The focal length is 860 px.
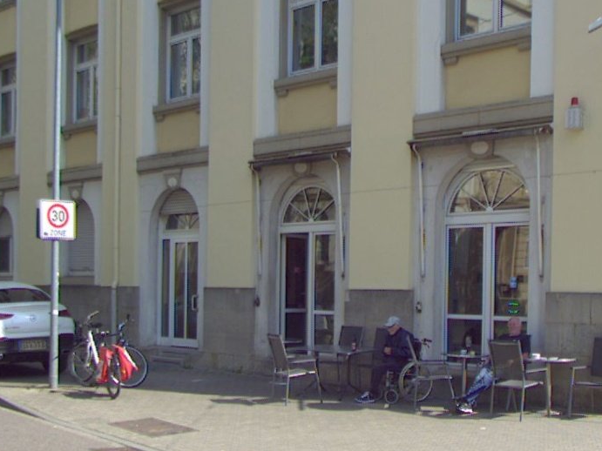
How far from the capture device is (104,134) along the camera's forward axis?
19.4 metres

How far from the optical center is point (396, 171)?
14010 mm

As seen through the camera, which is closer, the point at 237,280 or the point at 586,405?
the point at 586,405

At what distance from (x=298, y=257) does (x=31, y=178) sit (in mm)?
7157

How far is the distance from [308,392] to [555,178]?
4729mm

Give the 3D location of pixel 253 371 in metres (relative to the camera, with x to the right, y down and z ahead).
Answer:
(-0.87, 2.59, 15.81)

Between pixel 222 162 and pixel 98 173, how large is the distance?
413cm

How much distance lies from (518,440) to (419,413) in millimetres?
2110

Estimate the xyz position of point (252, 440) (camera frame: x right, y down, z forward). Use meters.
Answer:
(-0.55, 2.34, 9.58)

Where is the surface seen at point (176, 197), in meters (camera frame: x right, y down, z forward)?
(-2.61, -0.56, 18.18)

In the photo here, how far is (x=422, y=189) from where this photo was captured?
13.7 m

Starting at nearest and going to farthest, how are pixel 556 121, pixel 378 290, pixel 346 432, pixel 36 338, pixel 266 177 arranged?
pixel 346 432 < pixel 556 121 < pixel 378 290 < pixel 36 338 < pixel 266 177

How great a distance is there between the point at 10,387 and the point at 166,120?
6868 mm

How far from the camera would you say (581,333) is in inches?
462

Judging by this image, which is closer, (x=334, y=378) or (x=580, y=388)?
(x=580, y=388)

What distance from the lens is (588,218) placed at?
11829mm

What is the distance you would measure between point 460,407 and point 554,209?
121 inches

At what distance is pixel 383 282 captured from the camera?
46.1 feet

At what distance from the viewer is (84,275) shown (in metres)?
20.1

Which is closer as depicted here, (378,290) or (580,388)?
(580,388)

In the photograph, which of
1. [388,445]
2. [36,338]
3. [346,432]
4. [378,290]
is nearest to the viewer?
[388,445]

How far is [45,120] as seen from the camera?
2113cm

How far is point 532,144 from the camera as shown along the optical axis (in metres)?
12.6
